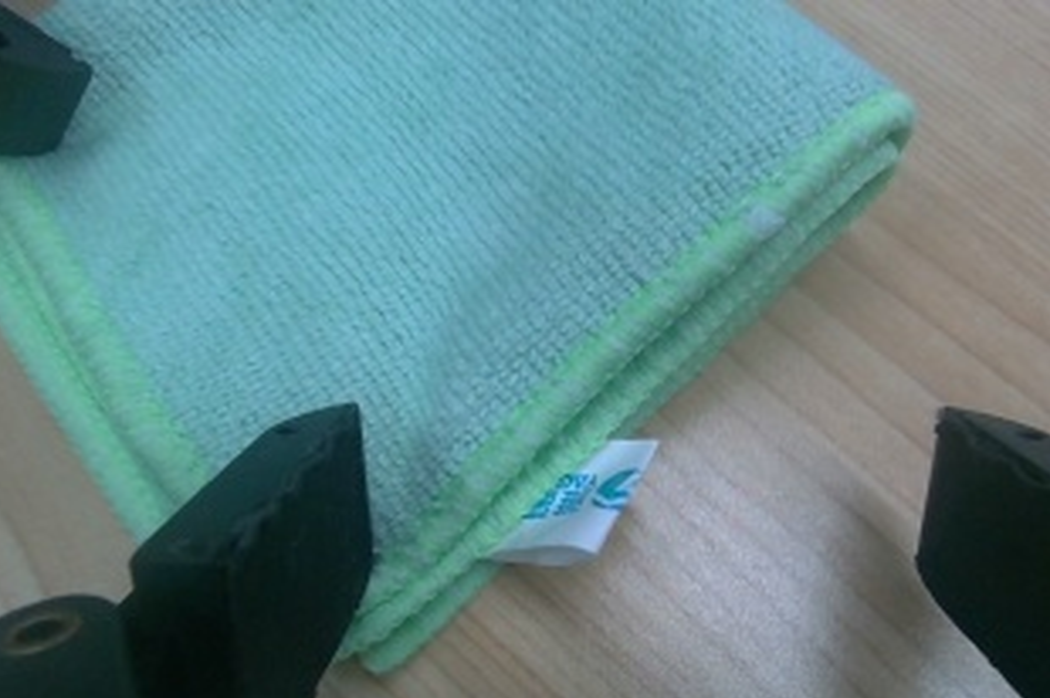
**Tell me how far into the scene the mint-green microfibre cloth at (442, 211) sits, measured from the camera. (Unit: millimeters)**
114

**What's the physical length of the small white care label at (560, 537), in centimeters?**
2.1

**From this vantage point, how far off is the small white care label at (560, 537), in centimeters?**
10.2

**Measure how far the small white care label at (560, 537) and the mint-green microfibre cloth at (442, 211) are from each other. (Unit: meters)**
0.053

